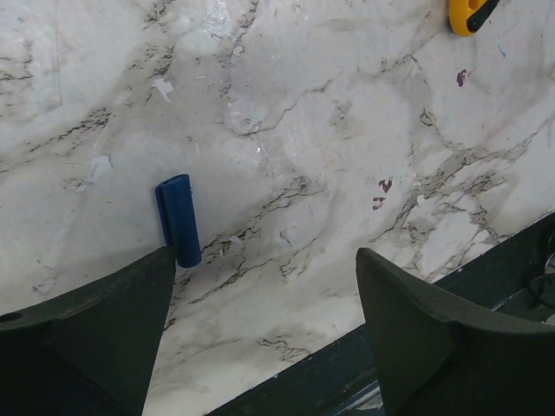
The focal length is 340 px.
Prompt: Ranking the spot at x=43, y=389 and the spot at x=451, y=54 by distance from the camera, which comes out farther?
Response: the spot at x=451, y=54

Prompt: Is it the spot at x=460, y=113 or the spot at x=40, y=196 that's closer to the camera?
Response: the spot at x=40, y=196

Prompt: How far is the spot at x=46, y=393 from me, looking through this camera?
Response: 0.069 meters

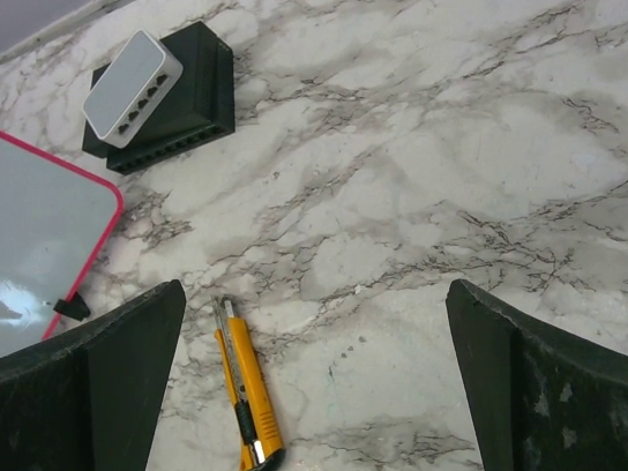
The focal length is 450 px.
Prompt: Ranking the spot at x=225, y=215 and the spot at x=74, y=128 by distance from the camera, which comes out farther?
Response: the spot at x=74, y=128

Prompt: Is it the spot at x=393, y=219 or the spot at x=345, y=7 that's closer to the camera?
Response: the spot at x=393, y=219

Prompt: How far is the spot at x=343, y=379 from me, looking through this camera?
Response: 0.336 meters

